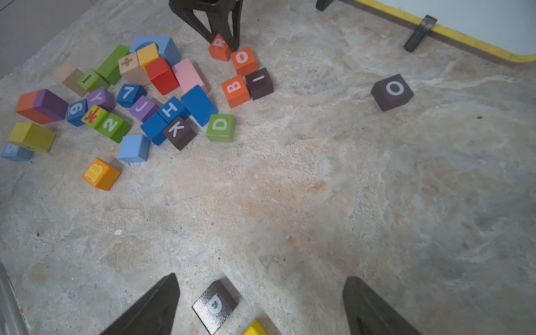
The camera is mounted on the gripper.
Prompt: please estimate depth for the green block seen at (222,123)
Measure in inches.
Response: 9.3 in

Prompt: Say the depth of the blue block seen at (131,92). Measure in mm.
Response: 276 mm

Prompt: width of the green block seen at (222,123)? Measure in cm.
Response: 3.5 cm

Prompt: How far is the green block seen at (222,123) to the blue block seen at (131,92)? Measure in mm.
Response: 156 mm

